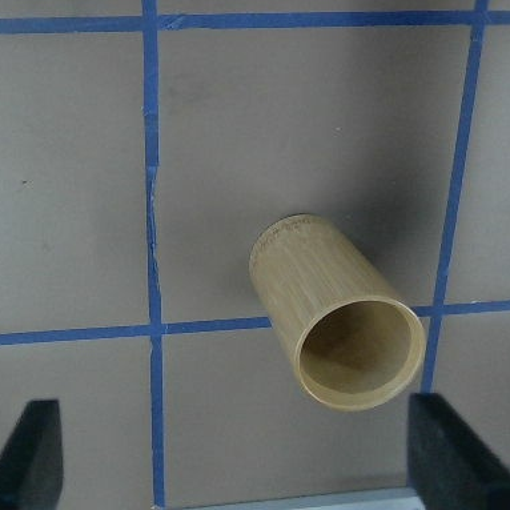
Q: How far do the fingertips need to slide left or right to match up with the cylinder at [352, 342] in mm? Use signs: + is left.
A: -106
Q: How far away from the viewer does the cylinder at [352, 342] sit in mm?
A: 439
